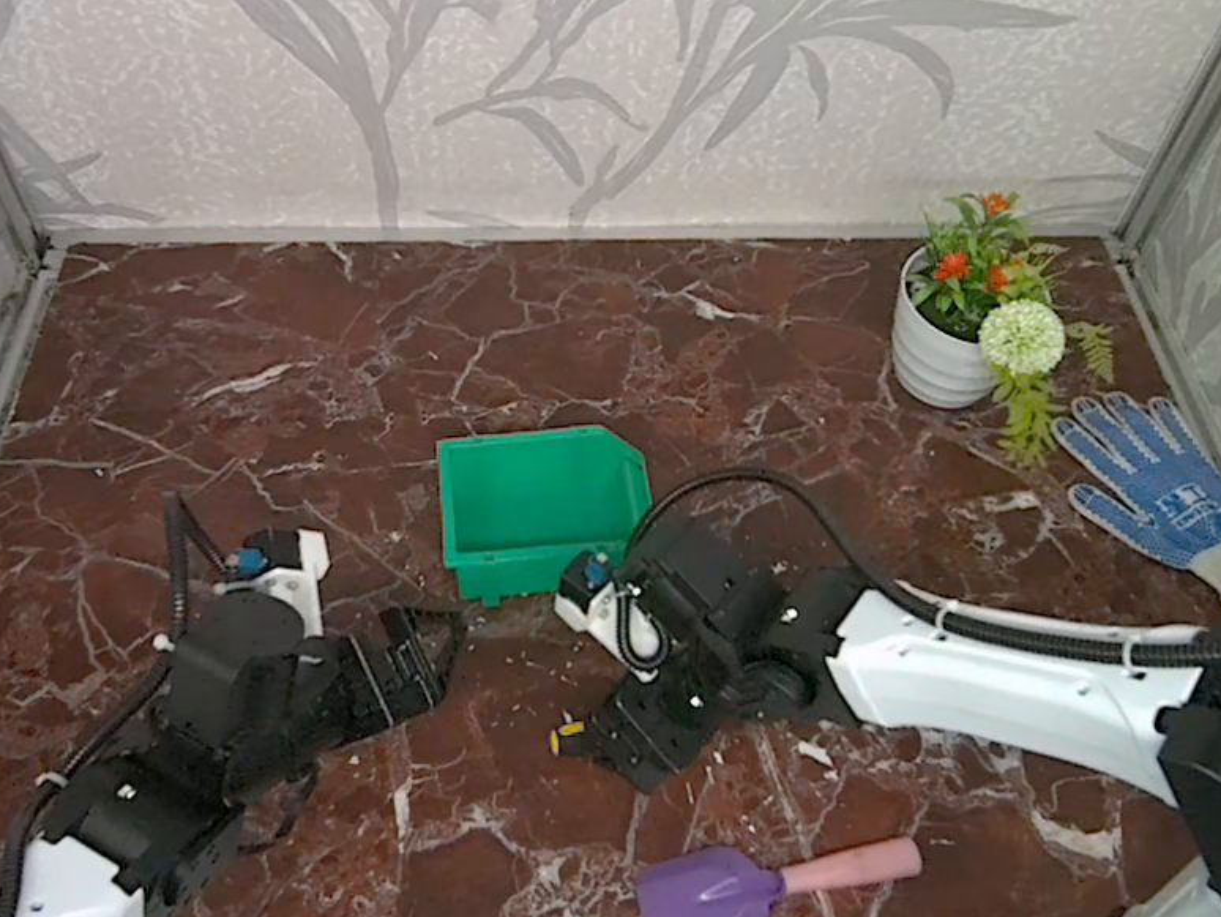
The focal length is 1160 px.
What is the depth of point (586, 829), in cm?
85.4
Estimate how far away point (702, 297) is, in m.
1.186
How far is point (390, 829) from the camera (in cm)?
85.2
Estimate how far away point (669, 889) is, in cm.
82.2
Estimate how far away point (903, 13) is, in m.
1.074
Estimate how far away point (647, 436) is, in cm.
107.9
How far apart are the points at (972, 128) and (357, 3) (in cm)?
63.0
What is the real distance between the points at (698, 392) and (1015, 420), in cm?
28.3
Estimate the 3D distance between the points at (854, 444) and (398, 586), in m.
0.437
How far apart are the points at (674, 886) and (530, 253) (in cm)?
63.3
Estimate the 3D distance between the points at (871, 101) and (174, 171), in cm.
71.8
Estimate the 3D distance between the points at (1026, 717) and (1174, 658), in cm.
7.6
